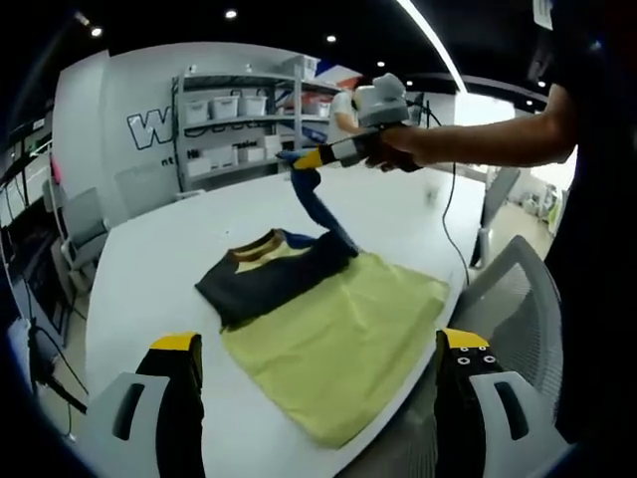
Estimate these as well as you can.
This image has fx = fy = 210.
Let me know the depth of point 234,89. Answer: Approximately 86.8 inches.
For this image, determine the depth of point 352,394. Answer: Approximately 7.9 inches.
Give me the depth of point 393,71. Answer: Approximately 151.2 inches.
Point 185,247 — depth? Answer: Approximately 20.0 inches.
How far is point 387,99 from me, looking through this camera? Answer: Approximately 9.1 inches.
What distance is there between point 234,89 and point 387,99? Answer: Approximately 119.0 inches.
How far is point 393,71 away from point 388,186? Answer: Approximately 197.4 inches.
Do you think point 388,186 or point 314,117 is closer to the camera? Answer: Point 388,186.
